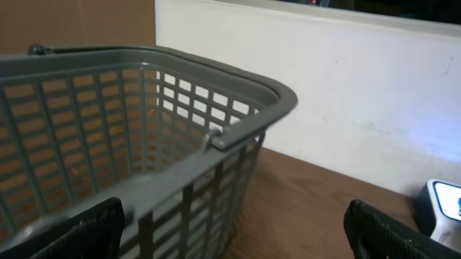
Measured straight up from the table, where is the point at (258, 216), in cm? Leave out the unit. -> 0.0
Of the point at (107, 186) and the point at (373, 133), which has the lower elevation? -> point at (107, 186)
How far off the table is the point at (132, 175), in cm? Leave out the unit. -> 5.3
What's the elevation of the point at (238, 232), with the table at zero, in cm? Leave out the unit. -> 0.0
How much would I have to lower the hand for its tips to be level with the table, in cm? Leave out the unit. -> 28.3
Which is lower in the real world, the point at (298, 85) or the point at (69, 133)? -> point at (69, 133)
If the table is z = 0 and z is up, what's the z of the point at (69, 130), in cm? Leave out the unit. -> 17.5
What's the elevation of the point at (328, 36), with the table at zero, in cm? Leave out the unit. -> 32.0
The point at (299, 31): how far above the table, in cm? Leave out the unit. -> 32.1
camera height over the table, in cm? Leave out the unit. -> 35.8
